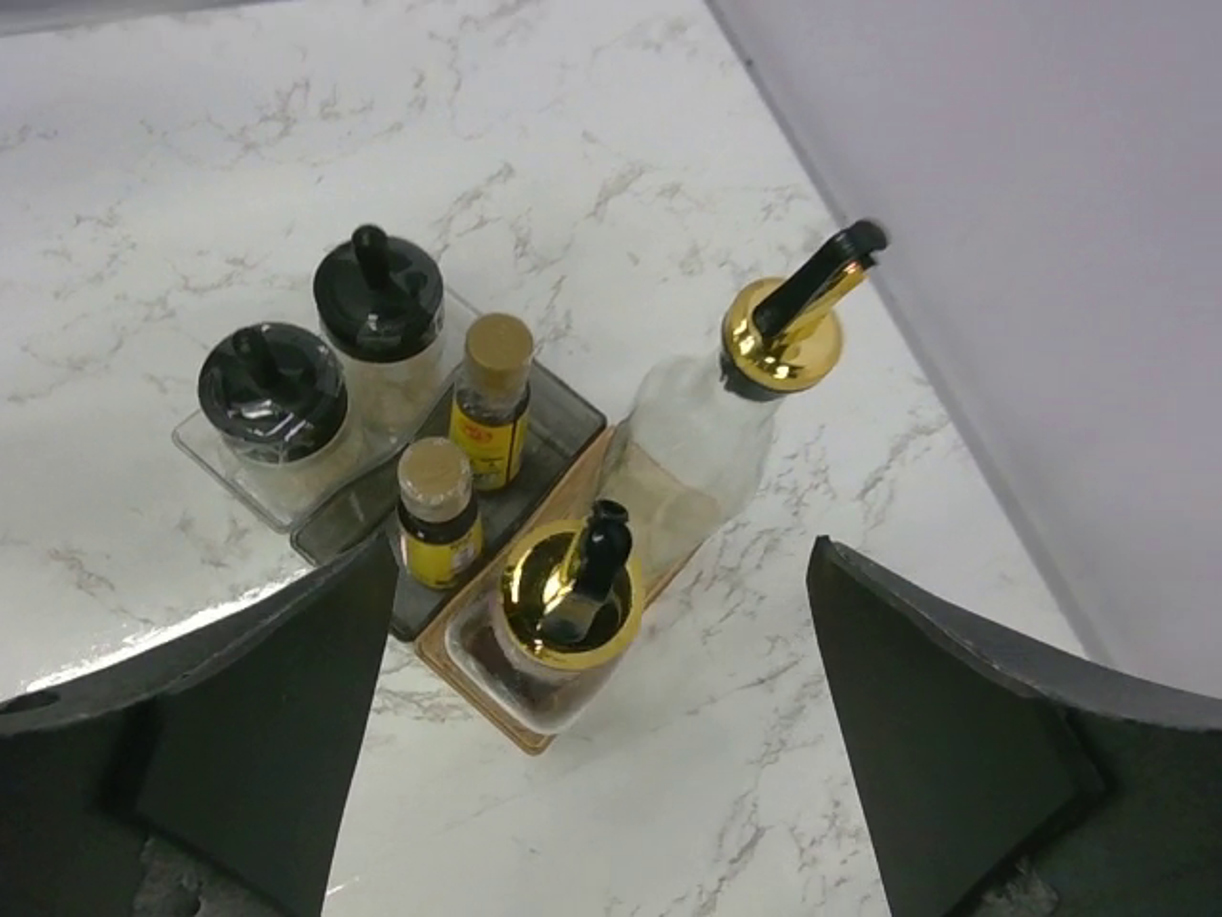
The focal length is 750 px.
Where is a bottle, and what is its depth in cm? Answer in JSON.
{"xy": [489, 411], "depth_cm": 35.0}
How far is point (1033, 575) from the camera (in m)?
0.506
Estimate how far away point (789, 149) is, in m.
0.601
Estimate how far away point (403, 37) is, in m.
0.567
